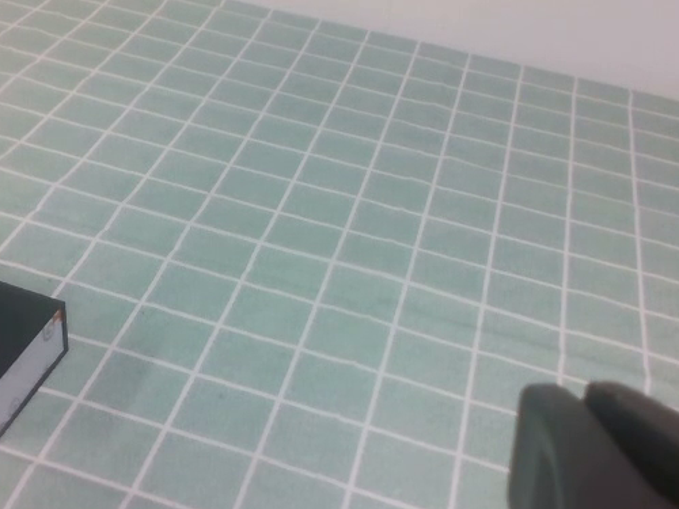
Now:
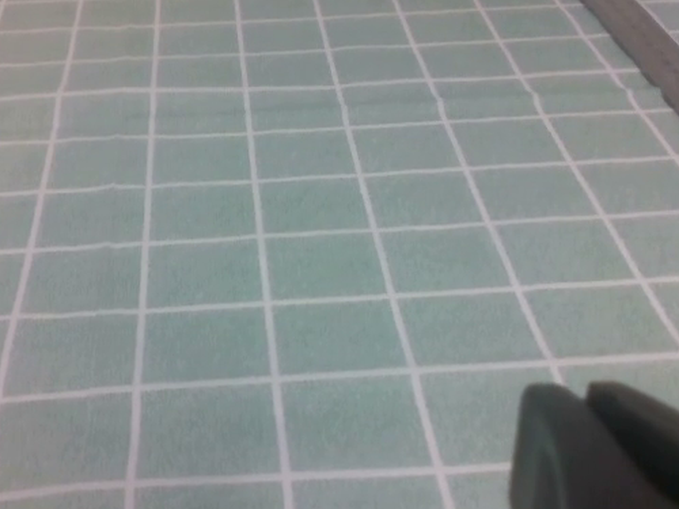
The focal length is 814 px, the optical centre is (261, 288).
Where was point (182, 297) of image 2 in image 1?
[384, 488]
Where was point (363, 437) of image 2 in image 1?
out of view
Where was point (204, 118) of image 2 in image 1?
[441, 323]
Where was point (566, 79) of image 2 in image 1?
out of view
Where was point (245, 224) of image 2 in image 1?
[449, 438]
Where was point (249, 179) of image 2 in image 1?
[463, 396]
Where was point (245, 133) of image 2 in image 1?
[471, 350]
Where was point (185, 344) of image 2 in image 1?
out of view
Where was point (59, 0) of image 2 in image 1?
[351, 165]
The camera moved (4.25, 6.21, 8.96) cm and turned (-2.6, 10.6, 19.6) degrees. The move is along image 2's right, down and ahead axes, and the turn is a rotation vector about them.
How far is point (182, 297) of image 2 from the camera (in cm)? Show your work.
Same point in image 1: (384, 488)
Lens distortion: small
Without the rotation = (384, 488) rotated by (2.6, -10.6, -19.6) degrees = (287, 421)
Disparity in y = 421 − 297 = 124 px
Pixels from centre = 421 − 288 = 133 px
Depth = (focal length × move down − pixels from centre × move ahead) ÷ disparity = (814 × 6.21 − 133 × 8.96) ÷ 124 = (5054.94 − 1191.68) ÷ 124 = 3863.26 ÷ 124 = 31.2 cm
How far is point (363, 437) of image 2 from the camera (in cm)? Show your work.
Same point in image 1: out of view, so can't triangulate
Depth ≈ 26.5 cm
